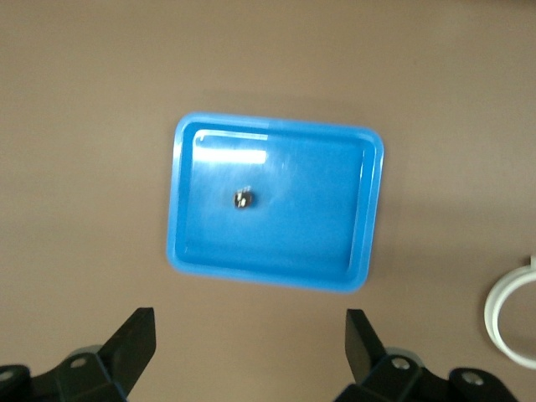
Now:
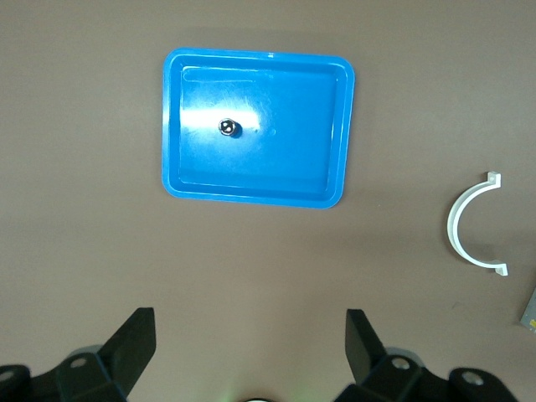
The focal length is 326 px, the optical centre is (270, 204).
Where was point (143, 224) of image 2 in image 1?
[142, 298]
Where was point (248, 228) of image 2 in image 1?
[259, 308]
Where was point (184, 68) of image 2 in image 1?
[198, 133]
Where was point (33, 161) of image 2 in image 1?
[26, 224]
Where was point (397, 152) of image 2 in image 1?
[428, 230]
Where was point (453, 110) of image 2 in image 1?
[491, 187]
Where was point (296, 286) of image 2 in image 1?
[311, 375]
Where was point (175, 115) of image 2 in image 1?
[185, 181]
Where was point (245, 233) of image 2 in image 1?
[256, 313]
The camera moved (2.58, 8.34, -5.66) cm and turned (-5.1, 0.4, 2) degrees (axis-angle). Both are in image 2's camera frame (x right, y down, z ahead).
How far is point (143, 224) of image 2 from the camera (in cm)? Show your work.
Match in image 1: (142, 298)
Lens distortion: small
With the camera's turn undone = (142, 298) rotated by (5.1, -0.4, -2) degrees = (145, 272)
Shift in y = 272 - 224 = 48 px
Pixels from centre = 272 - 204 = 68 px
Depth = (focal length * move down - pixels from centre * move ahead) / shift = (326 * 8.34 - 68 * (-5.66)) / 48 = (2718.84 - (-384.88)) / 48 = 3103.72 / 48 = 64.7 cm
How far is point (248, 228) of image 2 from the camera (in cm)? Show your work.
Match in image 1: (259, 308)
Lens distortion: small
With the camera's turn undone = (259, 308) rotated by (5.1, -0.4, -2) degrees = (260, 277)
Shift in y = 277 - 228 = 49 px
Pixels from centre = 277 - 204 = 73 px
Depth = (focal length * move down - pixels from centre * move ahead) / shift = (326 * 8.34 - 73 * (-5.66)) / 49 = (2718.84 - (-413.18)) / 49 = 3132.02 / 49 = 63.9 cm
